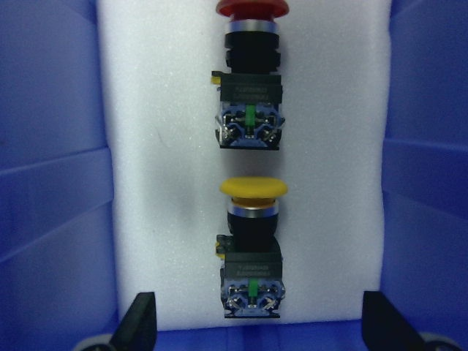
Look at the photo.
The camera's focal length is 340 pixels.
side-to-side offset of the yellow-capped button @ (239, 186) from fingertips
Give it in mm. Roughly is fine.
The arm's lateral step to align the jaws with the yellow-capped button @ (239, 186) is 11 millimetres left.

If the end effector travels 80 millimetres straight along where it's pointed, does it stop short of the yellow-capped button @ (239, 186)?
No.

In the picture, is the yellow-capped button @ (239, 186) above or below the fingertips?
In the picture, the yellow-capped button @ (239, 186) is above the fingertips.

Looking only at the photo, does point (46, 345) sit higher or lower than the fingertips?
In the photo, point (46, 345) appears lower than the fingertips.

